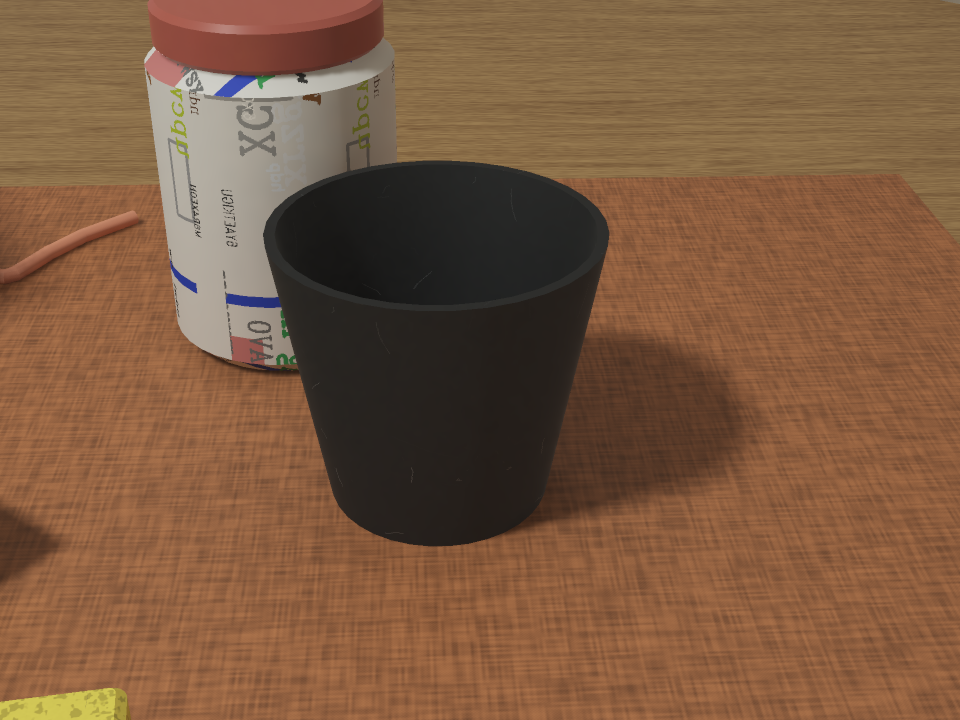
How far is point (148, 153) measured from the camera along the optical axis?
2327 millimetres

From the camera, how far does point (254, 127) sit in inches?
15.11

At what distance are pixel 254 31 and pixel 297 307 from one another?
0.322ft

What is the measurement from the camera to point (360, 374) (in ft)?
1.054

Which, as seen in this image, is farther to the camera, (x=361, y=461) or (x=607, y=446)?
(x=607, y=446)

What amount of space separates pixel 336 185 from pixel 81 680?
150 mm

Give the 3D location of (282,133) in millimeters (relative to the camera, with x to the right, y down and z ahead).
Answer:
(-59, -68, 386)

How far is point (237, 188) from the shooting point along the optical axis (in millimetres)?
395

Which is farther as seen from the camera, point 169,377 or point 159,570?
point 169,377

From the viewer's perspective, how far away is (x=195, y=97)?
383mm

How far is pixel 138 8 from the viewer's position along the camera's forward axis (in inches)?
122.06

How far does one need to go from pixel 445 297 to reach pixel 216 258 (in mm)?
77

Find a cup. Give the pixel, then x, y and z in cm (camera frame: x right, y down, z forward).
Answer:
(437, 378), at (-1.0, 0.5, 31.7)

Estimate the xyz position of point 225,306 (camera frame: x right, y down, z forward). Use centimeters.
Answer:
(-8.3, -1.7, 41.9)

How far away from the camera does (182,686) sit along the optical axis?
31.2 centimetres

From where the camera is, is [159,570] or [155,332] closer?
[159,570]

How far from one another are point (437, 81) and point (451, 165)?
235.5 centimetres

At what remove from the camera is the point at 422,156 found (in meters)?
2.327
